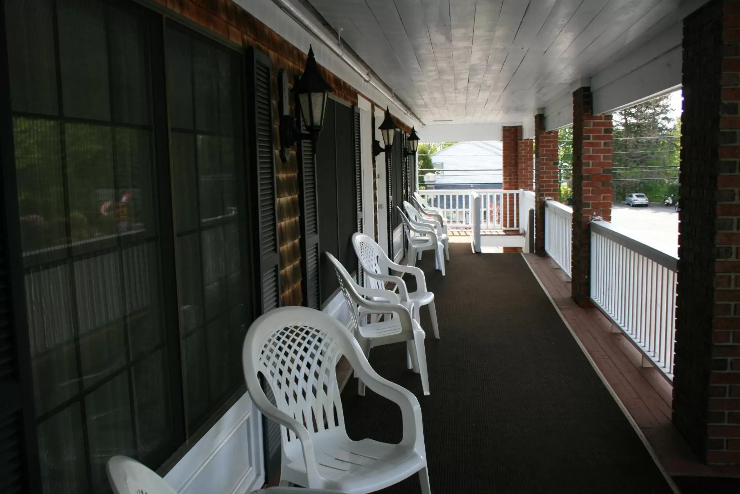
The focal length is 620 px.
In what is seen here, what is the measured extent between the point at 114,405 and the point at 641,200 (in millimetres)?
5415

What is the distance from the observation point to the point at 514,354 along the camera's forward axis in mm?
4527

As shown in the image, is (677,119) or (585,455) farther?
(677,119)

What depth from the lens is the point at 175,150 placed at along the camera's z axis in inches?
76.7

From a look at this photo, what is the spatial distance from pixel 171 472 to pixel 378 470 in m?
0.66

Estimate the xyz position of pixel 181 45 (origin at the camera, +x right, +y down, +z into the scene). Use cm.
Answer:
(-60, -65, 200)

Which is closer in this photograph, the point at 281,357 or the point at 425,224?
the point at 281,357

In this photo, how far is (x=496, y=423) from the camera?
3352mm

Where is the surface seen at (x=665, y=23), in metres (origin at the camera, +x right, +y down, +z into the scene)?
(1.73, -1.31, 3.66)

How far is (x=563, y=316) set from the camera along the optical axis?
561 cm

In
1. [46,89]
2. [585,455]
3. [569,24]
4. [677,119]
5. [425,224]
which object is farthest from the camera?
[425,224]

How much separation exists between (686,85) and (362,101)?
3.29 meters

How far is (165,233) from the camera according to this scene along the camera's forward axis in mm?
1858

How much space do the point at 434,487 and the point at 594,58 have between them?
3.53 meters

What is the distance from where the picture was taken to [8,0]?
1150 mm

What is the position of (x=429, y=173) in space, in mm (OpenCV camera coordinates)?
(1647, -2020, 17203)

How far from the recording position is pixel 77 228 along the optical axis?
4.51 feet

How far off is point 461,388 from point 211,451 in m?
2.02

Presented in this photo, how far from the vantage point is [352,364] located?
2.47 meters

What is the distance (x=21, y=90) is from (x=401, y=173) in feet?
27.1

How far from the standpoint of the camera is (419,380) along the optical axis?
4.09 m

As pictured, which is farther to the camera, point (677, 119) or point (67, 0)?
point (677, 119)

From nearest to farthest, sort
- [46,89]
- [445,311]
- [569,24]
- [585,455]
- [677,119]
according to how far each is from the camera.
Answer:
[46,89] < [585,455] < [569,24] < [677,119] < [445,311]
